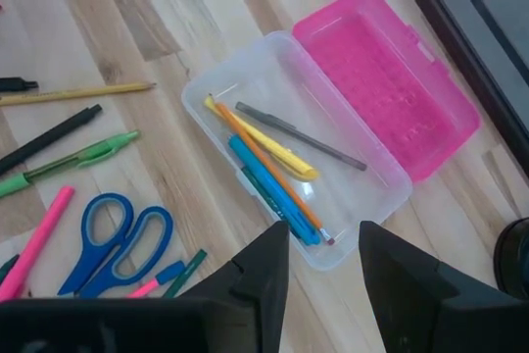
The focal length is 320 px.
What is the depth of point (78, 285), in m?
0.26
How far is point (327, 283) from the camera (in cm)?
31.3
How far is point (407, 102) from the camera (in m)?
0.38
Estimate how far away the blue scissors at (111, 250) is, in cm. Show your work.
Real span ≈ 6.0 cm
Edges: (83, 242), (153, 264)
Span in pixels = √((153 - 83)² + (264 - 242)²) = 73 px
Depth = focal length · real span / span in pixels = 320 · 6.0 / 73 = 26.3 cm
